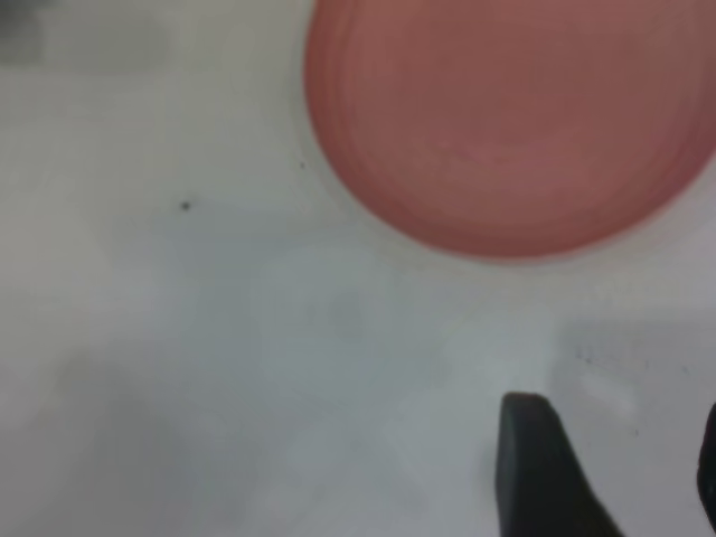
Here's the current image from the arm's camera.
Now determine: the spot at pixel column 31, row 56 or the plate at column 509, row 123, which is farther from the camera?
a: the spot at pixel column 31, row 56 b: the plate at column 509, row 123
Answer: a
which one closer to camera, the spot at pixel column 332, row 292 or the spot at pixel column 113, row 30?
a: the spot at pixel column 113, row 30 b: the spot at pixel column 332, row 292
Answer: b
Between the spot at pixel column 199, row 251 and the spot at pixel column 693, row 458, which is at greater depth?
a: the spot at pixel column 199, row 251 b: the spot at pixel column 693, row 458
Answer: a
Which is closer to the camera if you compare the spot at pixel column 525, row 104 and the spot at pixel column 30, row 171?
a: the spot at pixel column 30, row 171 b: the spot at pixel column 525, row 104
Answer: b
